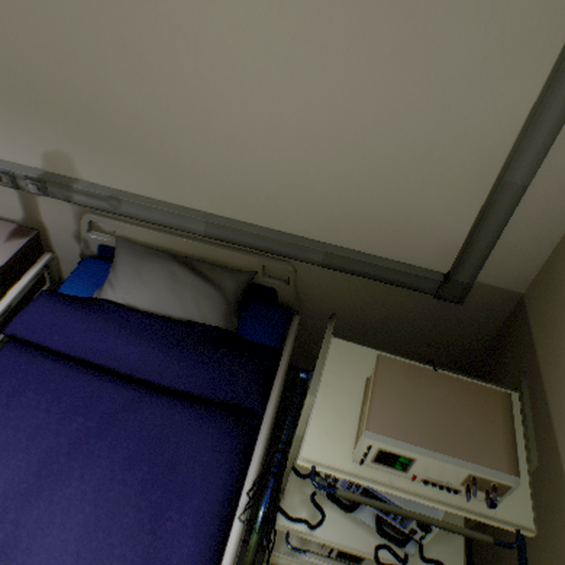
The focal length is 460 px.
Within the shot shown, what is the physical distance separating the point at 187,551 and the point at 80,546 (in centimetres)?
29

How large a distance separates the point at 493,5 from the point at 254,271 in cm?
135

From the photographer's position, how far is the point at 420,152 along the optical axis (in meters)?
1.52

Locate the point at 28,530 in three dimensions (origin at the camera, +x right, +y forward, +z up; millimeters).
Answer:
(-695, 1497, -679)

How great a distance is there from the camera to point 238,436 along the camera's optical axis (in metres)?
1.71

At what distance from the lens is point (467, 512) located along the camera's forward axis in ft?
3.49

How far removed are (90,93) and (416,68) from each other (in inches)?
45.4

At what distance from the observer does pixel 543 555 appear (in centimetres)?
139

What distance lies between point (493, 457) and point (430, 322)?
1.13m

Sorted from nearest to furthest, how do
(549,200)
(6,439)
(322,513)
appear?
(322,513), (549,200), (6,439)

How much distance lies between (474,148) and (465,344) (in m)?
1.03

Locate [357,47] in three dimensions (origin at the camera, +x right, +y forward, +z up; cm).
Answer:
(23, 133, 73)

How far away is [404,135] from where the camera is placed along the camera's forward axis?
1492 millimetres

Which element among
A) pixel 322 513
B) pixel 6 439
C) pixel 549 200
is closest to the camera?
pixel 322 513

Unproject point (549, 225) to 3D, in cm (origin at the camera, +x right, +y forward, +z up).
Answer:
(99, 159, 21)

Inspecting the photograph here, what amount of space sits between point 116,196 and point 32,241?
0.51 m

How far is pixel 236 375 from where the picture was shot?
179 centimetres

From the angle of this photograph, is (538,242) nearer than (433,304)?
Yes

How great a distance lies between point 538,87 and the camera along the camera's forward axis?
1271 mm

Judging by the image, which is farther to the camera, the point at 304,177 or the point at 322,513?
the point at 304,177

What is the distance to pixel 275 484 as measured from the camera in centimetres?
126

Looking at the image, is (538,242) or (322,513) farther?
(538,242)

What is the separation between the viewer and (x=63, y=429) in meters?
1.68
